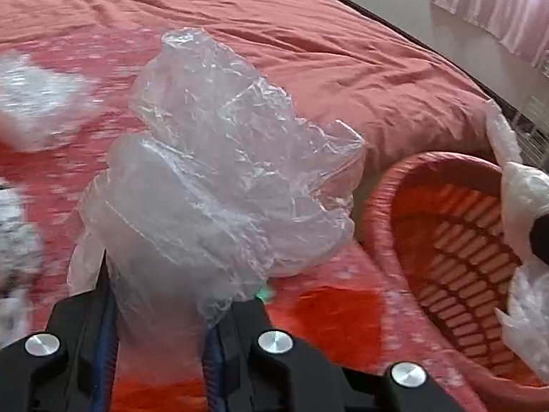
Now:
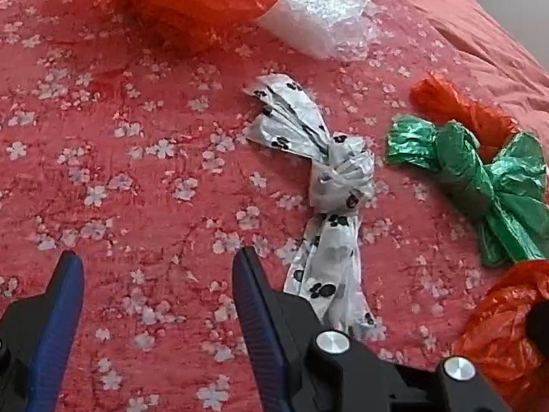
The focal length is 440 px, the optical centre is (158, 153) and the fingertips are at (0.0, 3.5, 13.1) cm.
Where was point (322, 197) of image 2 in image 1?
out of view
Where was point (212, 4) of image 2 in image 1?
out of view
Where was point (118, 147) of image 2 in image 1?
out of view
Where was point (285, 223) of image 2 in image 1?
out of view
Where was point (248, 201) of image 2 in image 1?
out of view
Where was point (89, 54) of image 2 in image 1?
out of view
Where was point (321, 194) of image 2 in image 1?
out of view
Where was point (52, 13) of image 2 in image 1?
out of view
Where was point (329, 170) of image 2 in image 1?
[0, 258]
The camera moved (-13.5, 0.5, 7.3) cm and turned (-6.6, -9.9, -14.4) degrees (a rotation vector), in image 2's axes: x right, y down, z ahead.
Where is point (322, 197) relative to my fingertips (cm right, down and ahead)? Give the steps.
In image 1: out of view, so can't triangulate
Depth ≈ 18.0 cm
Right of the camera ≈ 7.1 cm
Down from the camera ≈ 1.9 cm
From the fingertips = (right, down, depth) − fingertips = (7.1, 1.9, 18.0) − (0.0, 3.5, 13.1) = (7.1, -1.6, 4.9) cm
Would closing now pinch that exact spot? no
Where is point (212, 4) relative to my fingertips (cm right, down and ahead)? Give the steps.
In image 1: out of view, so can't triangulate
Depth ≈ 22.4 cm
Right of the camera ≈ 2.9 cm
Down from the camera ≈ -8.0 cm
From the fingertips = (right, down, depth) − fingertips = (2.9, -8.0, 22.4) − (0.0, 3.5, 13.1) = (2.9, -11.5, 9.3) cm
Would closing now pinch that exact spot? no
